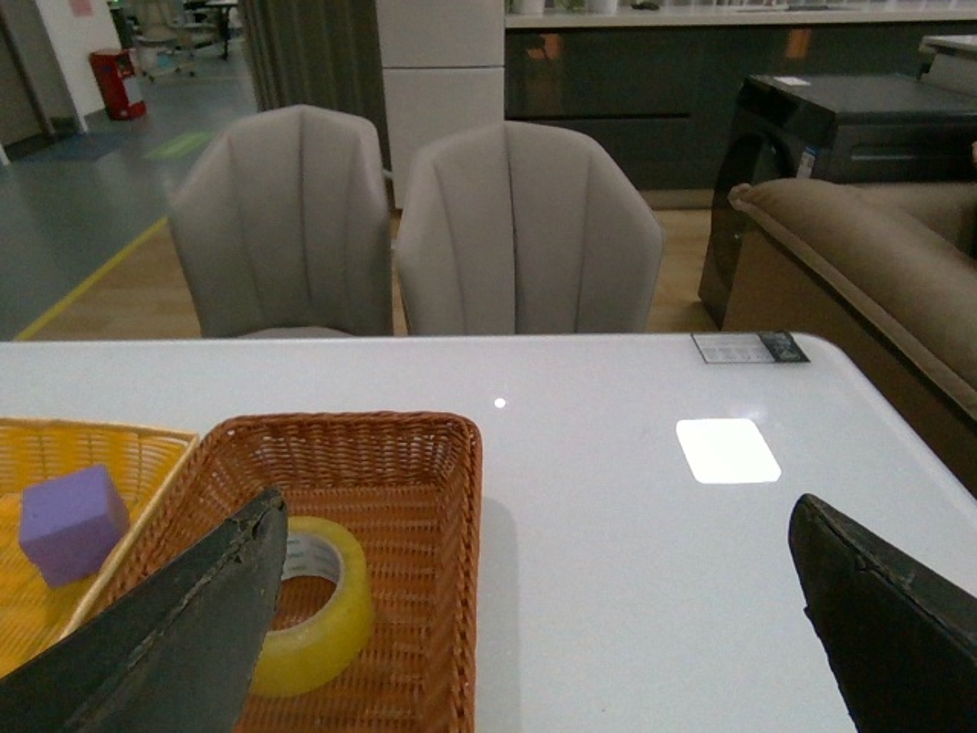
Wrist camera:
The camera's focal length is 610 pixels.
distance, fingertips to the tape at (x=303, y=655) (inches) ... 13.2
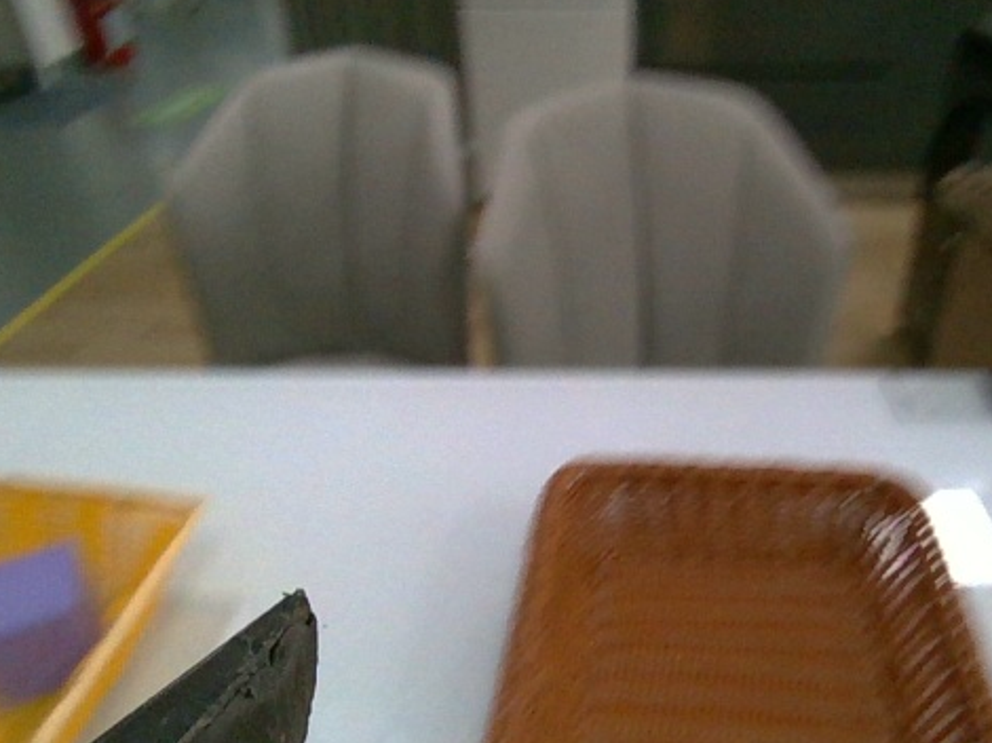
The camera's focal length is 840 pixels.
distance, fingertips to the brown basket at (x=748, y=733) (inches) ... 14.7
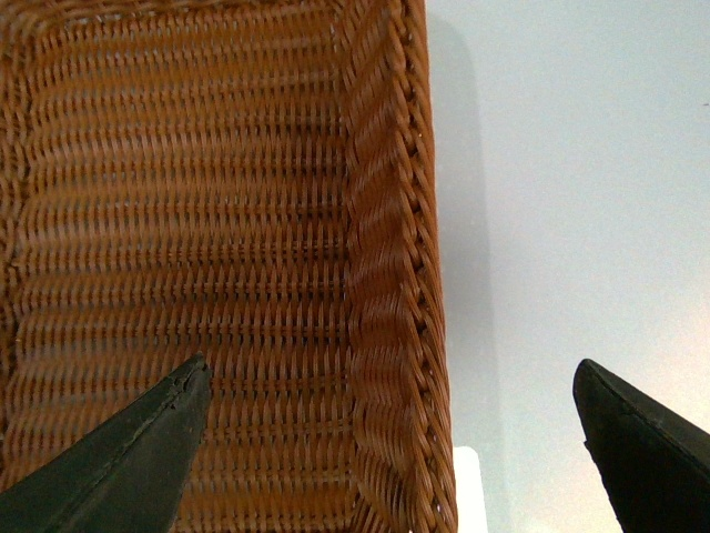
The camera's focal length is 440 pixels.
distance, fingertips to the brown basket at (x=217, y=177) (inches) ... 6.3
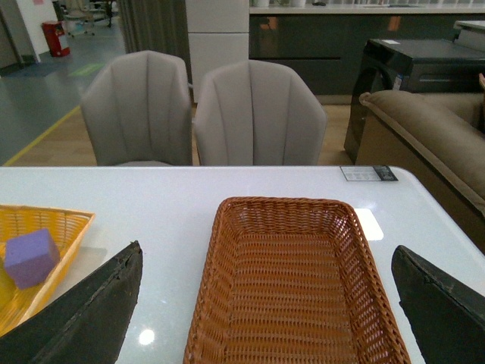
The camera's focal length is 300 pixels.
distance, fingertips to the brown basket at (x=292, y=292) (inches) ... 16.4
